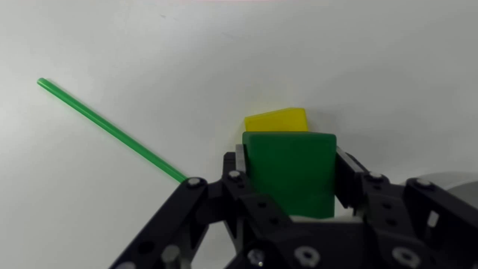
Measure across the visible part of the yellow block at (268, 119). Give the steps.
Actual size ≈ 5.1 cm
Edges: (244, 119), (306, 119)
Size in pixels = 306 − 244 = 62 px
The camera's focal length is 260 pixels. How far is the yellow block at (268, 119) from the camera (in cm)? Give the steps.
Depth = focal length × actual size / size in pixels = 260 × 5.1 / 62 = 21.4 cm
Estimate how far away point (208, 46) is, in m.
0.250
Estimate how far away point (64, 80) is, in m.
0.257
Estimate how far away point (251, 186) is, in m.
0.115
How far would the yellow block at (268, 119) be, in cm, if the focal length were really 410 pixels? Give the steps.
Depth = focal length × actual size / size in pixels = 410 × 5.1 / 62 = 33.7 cm
